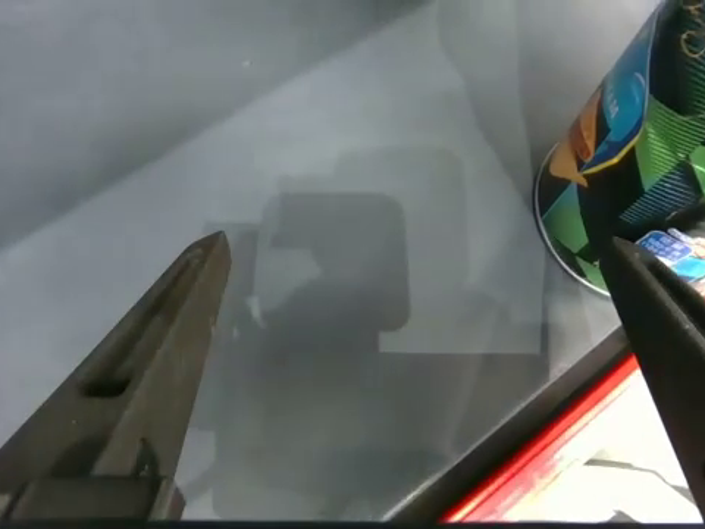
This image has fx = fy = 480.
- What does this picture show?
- Two dark gripper fingers reach over a shiny grey surface with shadows on it, with a colourful patterned object at the upper right and a red-edged strip at the lower right.
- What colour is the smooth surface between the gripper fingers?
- The surface is grey.
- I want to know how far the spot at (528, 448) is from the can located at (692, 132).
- Roughly 9.5 centimetres.
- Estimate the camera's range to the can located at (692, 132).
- Roughly 9.6 centimetres.
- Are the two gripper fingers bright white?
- No, they're dark grey or black.
